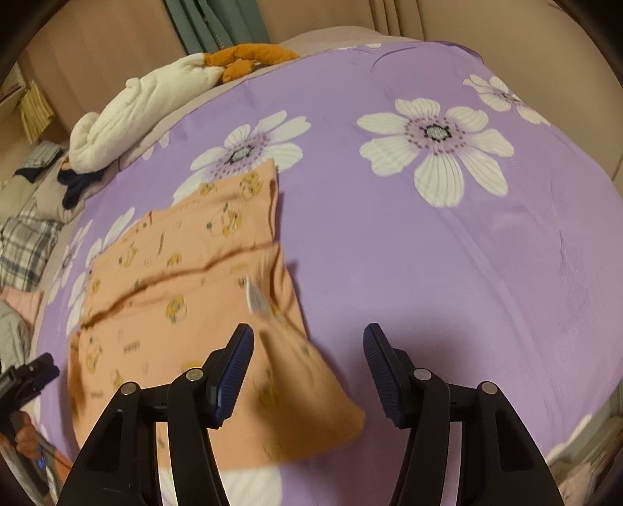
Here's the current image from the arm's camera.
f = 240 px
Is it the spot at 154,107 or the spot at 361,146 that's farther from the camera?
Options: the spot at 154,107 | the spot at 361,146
the spot at 154,107
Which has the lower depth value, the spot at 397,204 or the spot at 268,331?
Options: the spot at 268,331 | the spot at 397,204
the spot at 268,331
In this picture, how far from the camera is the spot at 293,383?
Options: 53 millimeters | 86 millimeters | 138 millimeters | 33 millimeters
138 millimeters
